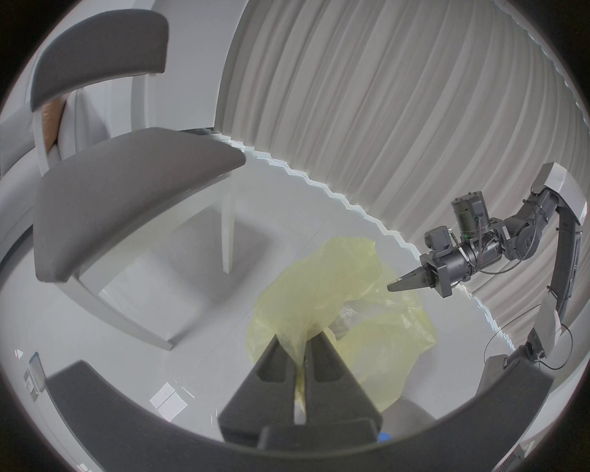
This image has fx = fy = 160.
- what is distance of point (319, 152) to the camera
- 1251 mm.
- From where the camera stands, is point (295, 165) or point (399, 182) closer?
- Point (399, 182).
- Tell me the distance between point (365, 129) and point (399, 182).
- 478 mm.
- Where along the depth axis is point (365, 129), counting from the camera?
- 982 mm.
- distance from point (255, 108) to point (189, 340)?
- 1811 mm.
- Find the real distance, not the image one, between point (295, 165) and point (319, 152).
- 267 mm.
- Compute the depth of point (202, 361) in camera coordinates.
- 340 mm.
